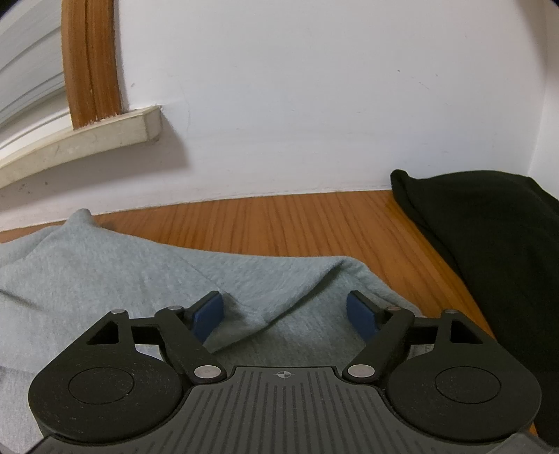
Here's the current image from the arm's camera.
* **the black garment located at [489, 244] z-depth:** 175 mm
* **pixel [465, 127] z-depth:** 254 mm
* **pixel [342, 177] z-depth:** 286 mm
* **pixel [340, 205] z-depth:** 260 mm
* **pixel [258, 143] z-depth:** 259 mm
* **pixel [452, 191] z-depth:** 240 mm
